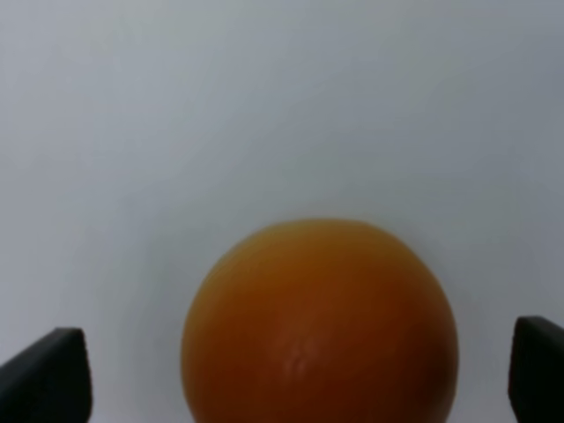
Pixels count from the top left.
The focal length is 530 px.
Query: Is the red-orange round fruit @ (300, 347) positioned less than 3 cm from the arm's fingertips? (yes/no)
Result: yes
